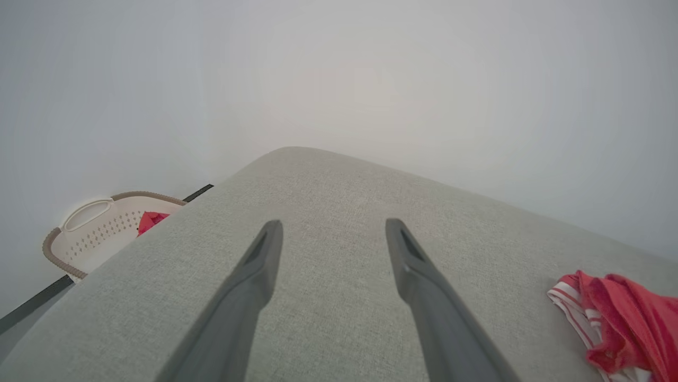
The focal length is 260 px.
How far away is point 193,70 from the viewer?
27.23 inches

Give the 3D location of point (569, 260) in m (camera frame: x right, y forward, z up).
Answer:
(0.291, 0.312, -0.094)

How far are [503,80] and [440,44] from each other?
0.476ft

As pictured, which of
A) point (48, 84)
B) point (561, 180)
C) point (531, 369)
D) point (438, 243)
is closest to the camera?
point (531, 369)

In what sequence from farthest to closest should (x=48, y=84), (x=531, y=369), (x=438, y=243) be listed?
(x=48, y=84), (x=438, y=243), (x=531, y=369)

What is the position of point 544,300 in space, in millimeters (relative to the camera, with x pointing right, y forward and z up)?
(212, 256, -117)

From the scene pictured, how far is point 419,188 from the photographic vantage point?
0.417m

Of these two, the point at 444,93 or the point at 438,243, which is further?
the point at 444,93

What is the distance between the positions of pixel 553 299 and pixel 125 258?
42.5cm

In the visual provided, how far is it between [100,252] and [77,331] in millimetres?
539

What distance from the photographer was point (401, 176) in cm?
44.9

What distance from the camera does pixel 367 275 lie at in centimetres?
25.7

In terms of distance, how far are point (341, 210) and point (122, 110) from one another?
0.565 meters

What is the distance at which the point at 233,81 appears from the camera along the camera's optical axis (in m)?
0.691

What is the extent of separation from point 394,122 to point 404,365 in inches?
20.04

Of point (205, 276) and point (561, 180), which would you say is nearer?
point (205, 276)

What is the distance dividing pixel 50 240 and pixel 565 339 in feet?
2.599

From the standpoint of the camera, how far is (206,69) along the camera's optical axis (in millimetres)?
701

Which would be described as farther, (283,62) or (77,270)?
(283,62)

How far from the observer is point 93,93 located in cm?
49.5

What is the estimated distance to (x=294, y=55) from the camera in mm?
606

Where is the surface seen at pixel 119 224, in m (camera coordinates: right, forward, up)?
(-0.547, 0.638, -0.099)

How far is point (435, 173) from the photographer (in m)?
0.639
